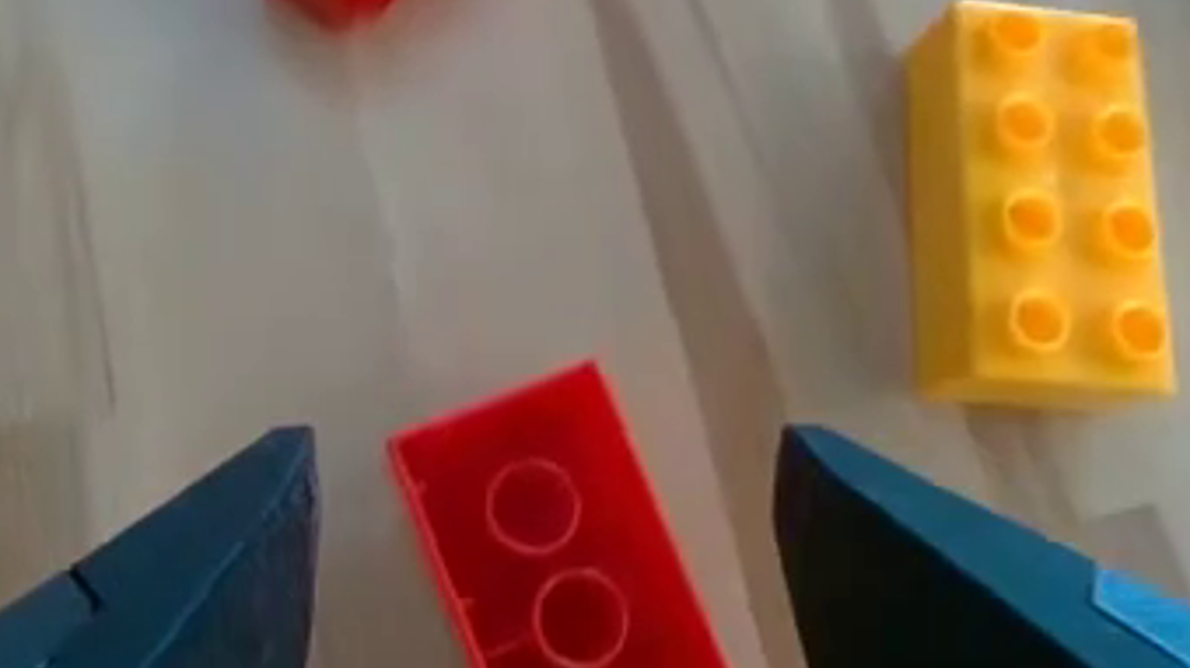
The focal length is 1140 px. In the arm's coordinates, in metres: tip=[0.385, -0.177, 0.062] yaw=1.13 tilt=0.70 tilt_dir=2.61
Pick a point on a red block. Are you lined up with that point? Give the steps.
Red block: pixel (589, 634)
Going straight down, the gripper lands at: (500, 533)
Offset right in the image ~ 0.012 m
Offset up in the image ~ -0.013 m
Image right, in the arm's axes = (cos(yaw), sin(yaw)) = (cos(1.13), sin(1.13)) = (0.427, 0.904)
Image up, in the arm's axes = (-sin(yaw), cos(yaw)) = (-0.904, 0.427)
Move = offset right * image right + offset up * image up = 0.012 * (0.427, 0.904) + (-0.013) * (-0.904, 0.427) = (0.017, 0.005) m
Target = tip + move = (0.385, -0.177) + (0.017, 0.005) = (0.402, -0.172) m
Length of the move = sqrt(0.017**2 + 0.005**2) = 0.018 m
Lined up (within 0.02 m)? 0.018 < 0.02, so yes
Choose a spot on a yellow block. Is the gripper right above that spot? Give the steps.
Yellow block: pixel (1034, 201)
Going straight down, the gripper lands at: (500, 533)
Offset right in the image ~ 0.083 m
Offset up in the image ~ 0.051 m
Image right, in the arm's axes = (cos(yaw), sin(yaw)) = (cos(1.13), sin(1.13)) = (0.427, 0.904)
Image up, in the arm's axes = (-sin(yaw), cos(yaw)) = (-0.904, 0.427)
Move = offset right * image right + offset up * image up = 0.083 * (0.427, 0.904) + 0.051 * (-0.904, 0.427) = (-0.011, 0.097) m
Target = tip + move = (0.385, -0.177) + (-0.011, 0.097) = (0.374, -0.080) m
Length of the move = sqrt((-0.011)**2 + 0.097**2) = 0.098 m
Lined up (within 0.02 m)? 0.098 >= 0.02, so no
